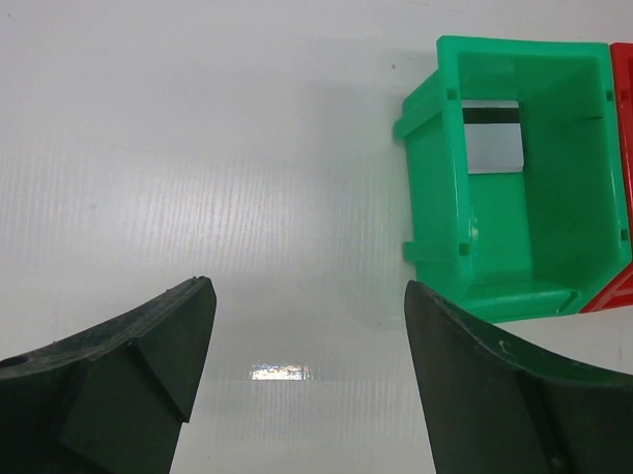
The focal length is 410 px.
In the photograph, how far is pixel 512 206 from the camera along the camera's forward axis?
316 millimetres

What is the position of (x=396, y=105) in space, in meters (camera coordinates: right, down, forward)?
(0.061, -0.101, 0.309)

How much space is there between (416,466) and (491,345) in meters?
0.261

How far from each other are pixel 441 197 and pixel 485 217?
0.091 metres

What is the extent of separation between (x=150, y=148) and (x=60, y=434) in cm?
24.0

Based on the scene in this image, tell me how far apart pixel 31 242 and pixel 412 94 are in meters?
0.271

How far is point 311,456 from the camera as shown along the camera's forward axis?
11.08 inches

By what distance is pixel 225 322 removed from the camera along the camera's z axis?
27.6cm

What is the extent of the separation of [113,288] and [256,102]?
159mm

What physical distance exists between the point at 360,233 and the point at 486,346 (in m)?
0.216

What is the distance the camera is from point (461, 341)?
0.087 meters

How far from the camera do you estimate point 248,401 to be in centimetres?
27.6

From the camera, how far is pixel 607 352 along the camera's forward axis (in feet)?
1.092

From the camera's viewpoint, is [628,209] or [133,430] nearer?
[133,430]

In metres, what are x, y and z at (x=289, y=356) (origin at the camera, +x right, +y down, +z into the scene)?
(-0.019, 0.084, 0.283)

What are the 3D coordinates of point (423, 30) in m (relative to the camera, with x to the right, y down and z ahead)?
(0.084, -0.163, 0.318)

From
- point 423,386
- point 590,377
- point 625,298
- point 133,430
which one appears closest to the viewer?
point 590,377

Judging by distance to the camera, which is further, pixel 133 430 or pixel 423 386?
pixel 423 386

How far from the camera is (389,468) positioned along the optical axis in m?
0.291

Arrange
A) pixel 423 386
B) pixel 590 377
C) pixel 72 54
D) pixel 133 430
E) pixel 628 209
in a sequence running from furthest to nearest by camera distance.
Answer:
pixel 72 54, pixel 628 209, pixel 423 386, pixel 133 430, pixel 590 377

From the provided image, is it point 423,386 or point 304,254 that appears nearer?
point 423,386

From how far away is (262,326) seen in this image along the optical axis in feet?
0.921

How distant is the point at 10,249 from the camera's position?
10.02 inches
